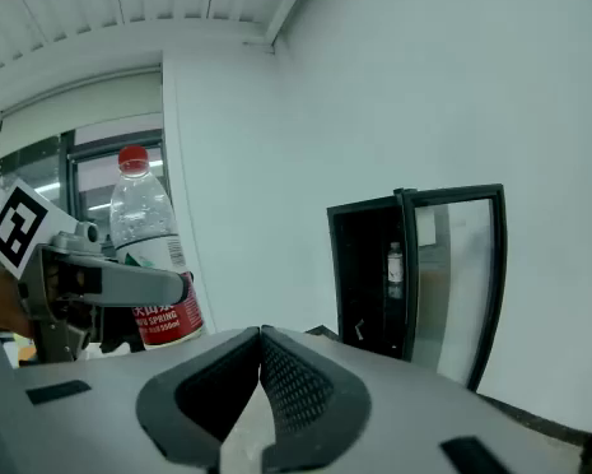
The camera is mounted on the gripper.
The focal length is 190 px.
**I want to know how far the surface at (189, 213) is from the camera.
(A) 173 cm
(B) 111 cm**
(B)

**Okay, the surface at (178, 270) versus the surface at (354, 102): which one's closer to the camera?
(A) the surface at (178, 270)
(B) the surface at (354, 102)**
(A)

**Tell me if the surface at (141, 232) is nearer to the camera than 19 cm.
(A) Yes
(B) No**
(A)

